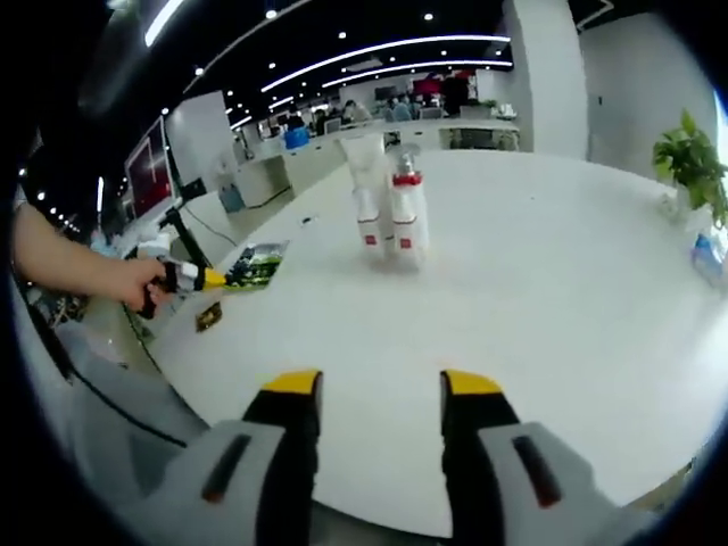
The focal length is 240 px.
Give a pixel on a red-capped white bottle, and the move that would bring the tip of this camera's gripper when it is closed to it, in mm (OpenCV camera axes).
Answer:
(407, 211), offset (23, -123, 155)

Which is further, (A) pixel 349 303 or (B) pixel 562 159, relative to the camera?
(B) pixel 562 159

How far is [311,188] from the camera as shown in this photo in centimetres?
81.4

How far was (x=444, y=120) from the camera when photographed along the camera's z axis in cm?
267.3

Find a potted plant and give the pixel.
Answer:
(692,165)

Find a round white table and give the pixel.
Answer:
(592, 341)

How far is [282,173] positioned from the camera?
12.334 ft

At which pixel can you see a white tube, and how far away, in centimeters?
(365, 193), 30.0 centimeters

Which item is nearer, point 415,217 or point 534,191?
point 415,217

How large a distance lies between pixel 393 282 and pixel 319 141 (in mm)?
3087

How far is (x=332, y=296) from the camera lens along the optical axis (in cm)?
32.8

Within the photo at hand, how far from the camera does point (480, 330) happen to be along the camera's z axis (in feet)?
0.777

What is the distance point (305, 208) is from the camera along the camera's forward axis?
0.645 m

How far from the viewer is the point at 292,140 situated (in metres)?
2.770

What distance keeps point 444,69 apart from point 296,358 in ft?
19.774

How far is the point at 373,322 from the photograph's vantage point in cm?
27.7

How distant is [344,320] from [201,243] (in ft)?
6.531

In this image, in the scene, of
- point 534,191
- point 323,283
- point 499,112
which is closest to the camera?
point 323,283

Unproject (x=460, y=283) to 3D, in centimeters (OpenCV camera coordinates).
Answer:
(10.6, 2.2, 29.9)

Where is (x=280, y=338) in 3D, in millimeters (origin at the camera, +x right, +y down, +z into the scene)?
(-128, 93, 281)

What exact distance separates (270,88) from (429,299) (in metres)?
6.109
